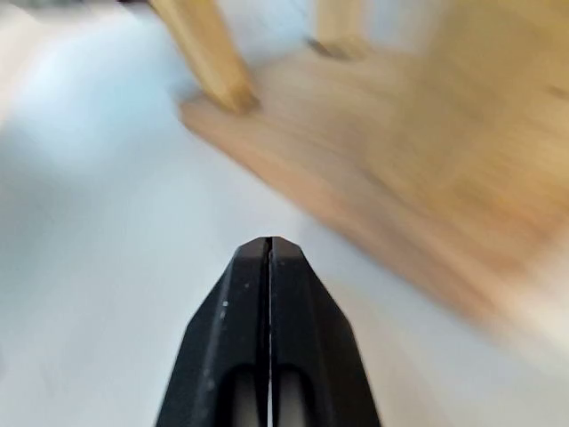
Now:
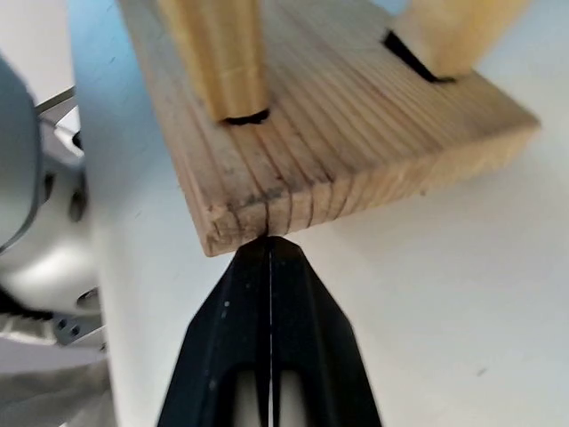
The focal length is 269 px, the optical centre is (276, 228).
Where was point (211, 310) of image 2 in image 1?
on the gripper
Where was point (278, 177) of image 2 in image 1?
moved
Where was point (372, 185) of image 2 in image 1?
moved
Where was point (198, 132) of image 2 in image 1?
moved
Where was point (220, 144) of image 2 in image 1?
moved
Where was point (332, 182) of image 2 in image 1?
moved
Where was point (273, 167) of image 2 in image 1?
moved
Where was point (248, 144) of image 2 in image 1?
moved
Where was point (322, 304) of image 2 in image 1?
on the gripper
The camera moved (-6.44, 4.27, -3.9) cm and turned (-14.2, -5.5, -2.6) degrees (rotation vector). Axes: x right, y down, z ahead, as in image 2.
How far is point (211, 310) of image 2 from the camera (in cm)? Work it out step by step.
In image 1: it moves with the camera, so can't triangulate
Depth by eye ≈ 6.4 cm
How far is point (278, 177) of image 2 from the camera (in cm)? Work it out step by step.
In image 1: it moved, so can't triangulate
Depth by eye ≈ 8.1 cm
